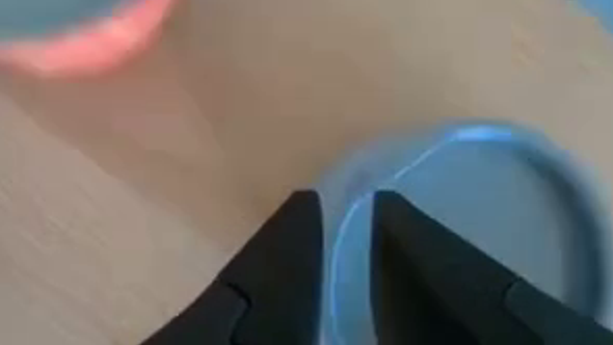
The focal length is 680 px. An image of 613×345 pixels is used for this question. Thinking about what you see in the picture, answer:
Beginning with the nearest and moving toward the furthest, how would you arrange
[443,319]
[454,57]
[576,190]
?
[443,319], [576,190], [454,57]

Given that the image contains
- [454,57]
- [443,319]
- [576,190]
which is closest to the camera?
[443,319]

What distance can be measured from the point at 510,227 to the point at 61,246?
0.098 meters

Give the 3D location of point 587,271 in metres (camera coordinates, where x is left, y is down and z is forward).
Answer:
(-0.059, 0.020, 0.147)

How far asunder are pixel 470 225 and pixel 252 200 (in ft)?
0.163

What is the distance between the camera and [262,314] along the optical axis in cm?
6.9

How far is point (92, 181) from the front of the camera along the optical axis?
15.3cm

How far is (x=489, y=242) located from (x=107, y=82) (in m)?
0.091

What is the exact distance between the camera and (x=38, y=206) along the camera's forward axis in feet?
0.495

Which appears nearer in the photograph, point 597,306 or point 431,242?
point 431,242

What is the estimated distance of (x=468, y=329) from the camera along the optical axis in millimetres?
71

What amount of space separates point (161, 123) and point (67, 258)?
3.7 centimetres

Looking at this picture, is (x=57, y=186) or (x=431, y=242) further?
(x=57, y=186)

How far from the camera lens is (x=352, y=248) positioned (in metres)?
0.136

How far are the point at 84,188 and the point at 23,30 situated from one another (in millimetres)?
63

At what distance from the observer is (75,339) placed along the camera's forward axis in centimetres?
15.4

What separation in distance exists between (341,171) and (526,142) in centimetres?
4.0

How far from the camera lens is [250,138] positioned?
159 millimetres

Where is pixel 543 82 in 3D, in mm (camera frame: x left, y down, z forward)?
(-59, -23, 172)

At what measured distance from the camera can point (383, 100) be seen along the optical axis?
0.541 ft

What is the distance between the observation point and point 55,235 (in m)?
0.152

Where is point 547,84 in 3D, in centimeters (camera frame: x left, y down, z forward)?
(-6.1, -2.3, 17.2)
